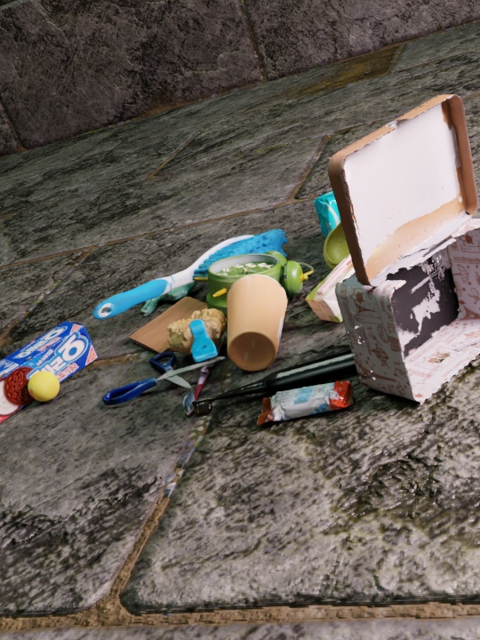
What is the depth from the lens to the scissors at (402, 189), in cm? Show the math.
Edges: (340, 209), (475, 185)
Actual size across the view ≈ 19.6 cm
Apparent size = sqrt((475 - 340)^2 + (209 - 185)^2) = 137 px
Focal length ≈ 820 px
Depth = focal length * actual size / apparent size = 820 * 19.6 / 137 = 117.3 cm
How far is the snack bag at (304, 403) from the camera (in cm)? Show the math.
Edges: (261, 409), (352, 393)
Actual size across the view ≈ 9.5 cm
Apparent size = sqrt((352 - 261)^2 + (409 - 393)^2) = 92 px
Depth = focal length * actual size / apparent size = 820 * 9.5 / 92 = 84.7 cm
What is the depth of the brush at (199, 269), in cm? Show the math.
Edges: (97, 319), (282, 231)
Actual size across the view ≈ 30.4 cm
Apparent size = sqrt((282 - 97)^2 + (319 - 231)^2) = 205 px
Depth = focal length * actual size / apparent size = 820 * 30.4 / 205 = 121.6 cm
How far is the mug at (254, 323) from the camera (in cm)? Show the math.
Edges: (257, 274), (257, 371)
Actual size across the view ≈ 12.0 cm
Apparent size = 371 - 274 = 97 px
Depth = focal length * actual size / apparent size = 820 * 12.0 / 97 = 101.4 cm
